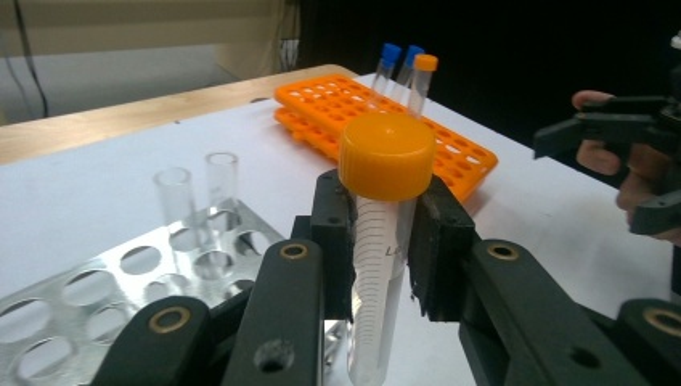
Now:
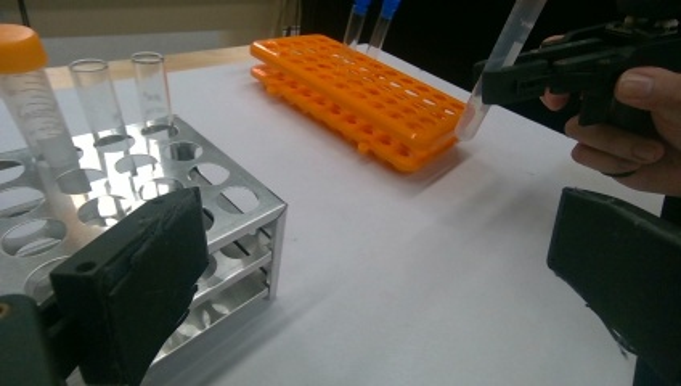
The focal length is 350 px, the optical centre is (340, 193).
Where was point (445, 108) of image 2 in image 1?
[467, 155]
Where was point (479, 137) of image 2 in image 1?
[495, 176]
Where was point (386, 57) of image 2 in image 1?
[397, 87]
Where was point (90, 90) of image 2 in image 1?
[170, 198]
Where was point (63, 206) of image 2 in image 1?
hidden
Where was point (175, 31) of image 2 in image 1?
[174, 46]
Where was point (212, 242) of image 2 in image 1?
hidden
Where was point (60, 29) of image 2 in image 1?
[59, 47]
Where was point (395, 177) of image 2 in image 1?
hidden
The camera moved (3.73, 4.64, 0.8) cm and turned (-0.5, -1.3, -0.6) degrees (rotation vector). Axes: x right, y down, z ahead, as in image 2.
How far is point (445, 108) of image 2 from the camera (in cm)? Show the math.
Match in image 1: (467, 155)
Lens distortion: small
Without the rotation = (467, 155) rotated by (0.5, 1.3, 0.6) degrees = (477, 153)
Parallax in y = 153 - 108 = 45 px
Pixels from centre = 153 - 193 = -40 px
Depth = (focal length * move down - pixels from centre * move ahead) / parallax = (350 * 4.64 - (-40) * 0.8) / 45 = (1624 - (-32)) / 45 = 1656 / 45 = 36.8 cm
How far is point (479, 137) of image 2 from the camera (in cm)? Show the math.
Match in image 1: (495, 176)
Lens distortion: small
Without the rotation = (495, 176) rotated by (0.5, 1.3, 0.6) degrees = (505, 174)
Parallax in y = 174 - 137 = 37 px
Pixels from centre = 174 - 193 = -19 px
Depth = (focal length * move down - pixels from centre * move ahead) / parallax = (350 * 4.64 - (-19) * 0.8) / 37 = (1624 - (-15.2)) / 37 = 1639.2 / 37 = 44.3 cm
